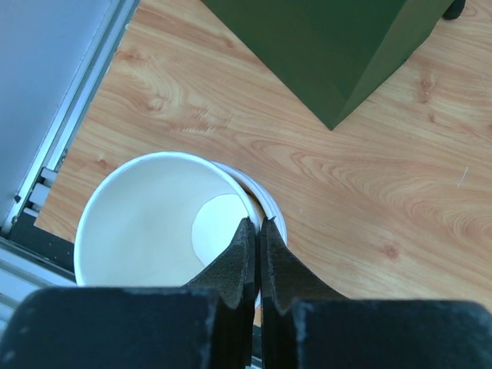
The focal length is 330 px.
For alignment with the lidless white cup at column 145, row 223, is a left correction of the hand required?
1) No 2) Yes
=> 2) Yes
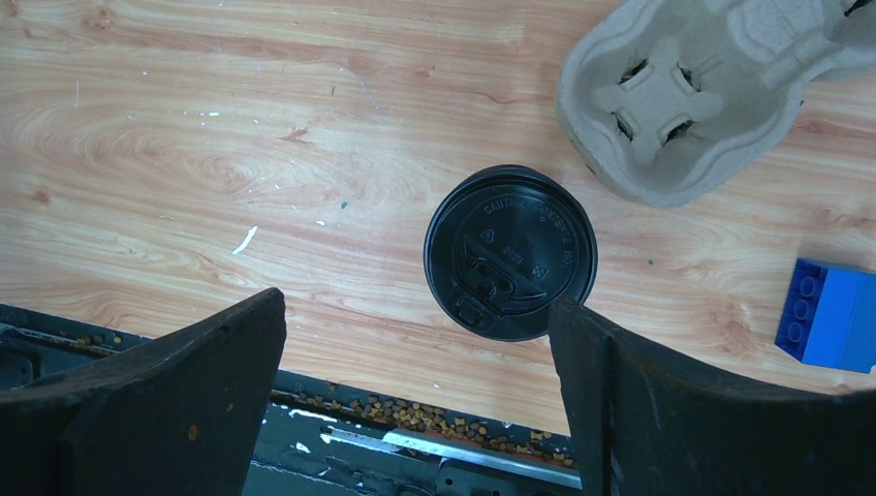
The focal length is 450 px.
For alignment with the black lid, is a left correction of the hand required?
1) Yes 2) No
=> 2) No
